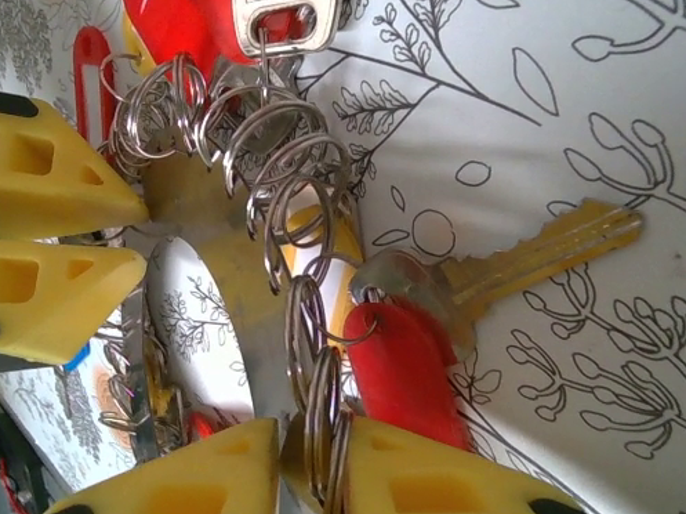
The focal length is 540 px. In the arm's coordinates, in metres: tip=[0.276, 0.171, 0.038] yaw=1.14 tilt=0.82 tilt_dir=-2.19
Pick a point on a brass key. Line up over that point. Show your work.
Brass key: at (545, 252)
Spot straight below the gripper: (307, 441)
Gap right in the picture ≈ 0.026 m
Gap up in the picture ≈ 0.035 m
Picture right, in the arm's axes = (cos(yaw), sin(yaw)) = (cos(1.14), sin(1.14)) = (0.418, 0.909)
Picture up, in the arm's axes = (-sin(yaw), cos(yaw)) = (-0.909, 0.418)
Move = gap right * picture right + gap up * picture up = 0.026 * (0.418, 0.909) + 0.035 * (-0.909, 0.418) = (-0.021, 0.038) m
Goal = tip + move = (0.276, 0.171) + (-0.021, 0.038) = (0.255, 0.209) m
Length of the move = sqrt((-0.021)^2 + 0.038^2) = 0.043 m
Already lined up (within 0.02 m)? 0.043 >= 0.02, so no
